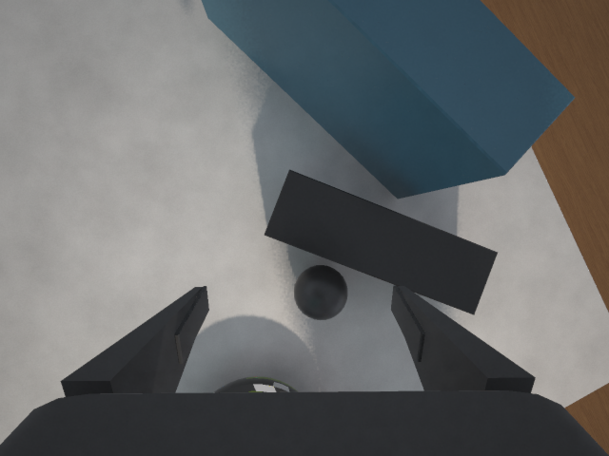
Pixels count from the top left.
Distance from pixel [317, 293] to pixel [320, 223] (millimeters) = 48 millimeters
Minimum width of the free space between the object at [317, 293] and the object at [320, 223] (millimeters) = 6 millimeters
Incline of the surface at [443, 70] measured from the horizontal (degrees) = 0 degrees
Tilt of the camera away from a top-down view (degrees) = 4 degrees
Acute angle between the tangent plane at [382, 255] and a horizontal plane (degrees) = 0 degrees
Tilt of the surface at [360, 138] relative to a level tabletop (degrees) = 90 degrees
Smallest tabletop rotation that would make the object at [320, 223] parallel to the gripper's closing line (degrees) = 21 degrees
